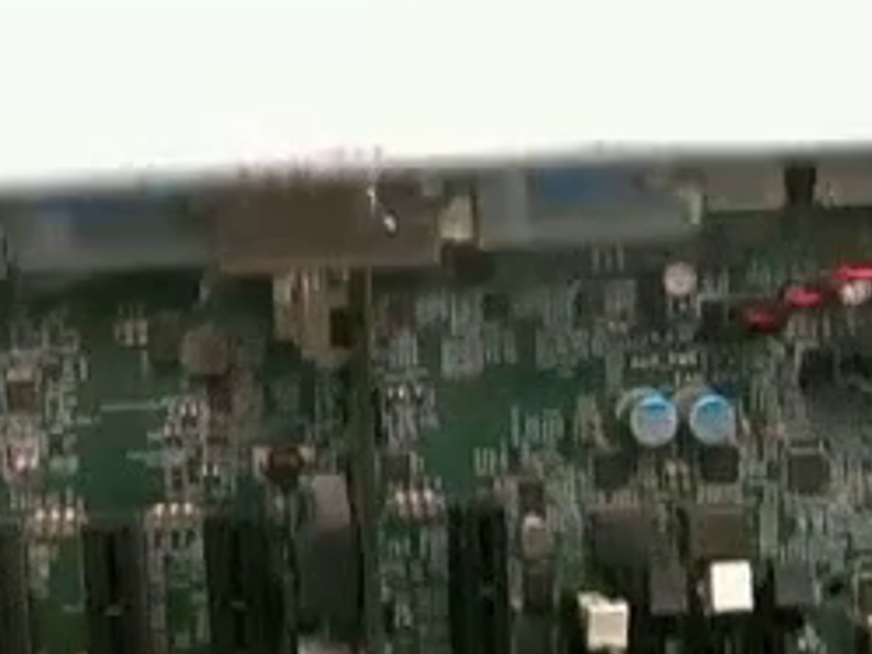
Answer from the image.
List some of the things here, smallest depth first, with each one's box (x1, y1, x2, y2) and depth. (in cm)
- blue capacitor: [616, 388, 679, 451]; 22.8 cm
- blue capacitor: [676, 388, 739, 448]; 22.9 cm

